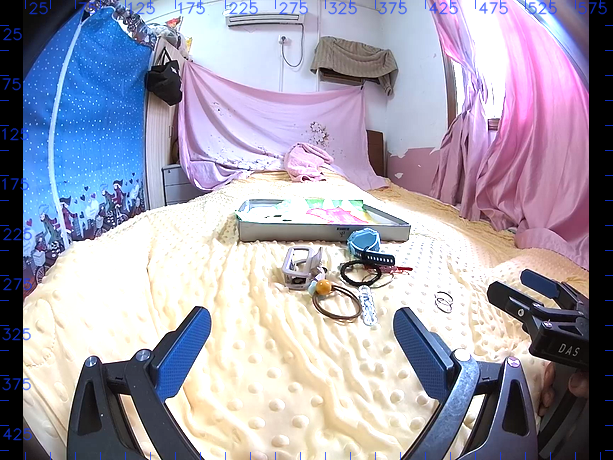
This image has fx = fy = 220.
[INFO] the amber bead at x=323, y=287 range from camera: 24.2 cm
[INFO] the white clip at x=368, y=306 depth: 22.8 cm
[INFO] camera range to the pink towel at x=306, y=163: 138.1 cm
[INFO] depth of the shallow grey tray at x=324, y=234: 37.8 cm
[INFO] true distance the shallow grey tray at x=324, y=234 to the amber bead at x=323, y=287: 15.2 cm
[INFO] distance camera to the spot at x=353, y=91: 164.7 cm
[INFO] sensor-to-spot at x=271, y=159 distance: 149.9 cm
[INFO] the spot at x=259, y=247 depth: 33.9 cm
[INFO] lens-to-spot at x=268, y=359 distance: 16.6 cm
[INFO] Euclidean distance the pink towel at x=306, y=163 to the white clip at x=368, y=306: 131.0 cm
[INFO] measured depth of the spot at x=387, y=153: 186.8 cm
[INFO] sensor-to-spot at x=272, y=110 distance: 160.2 cm
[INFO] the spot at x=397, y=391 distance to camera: 13.2 cm
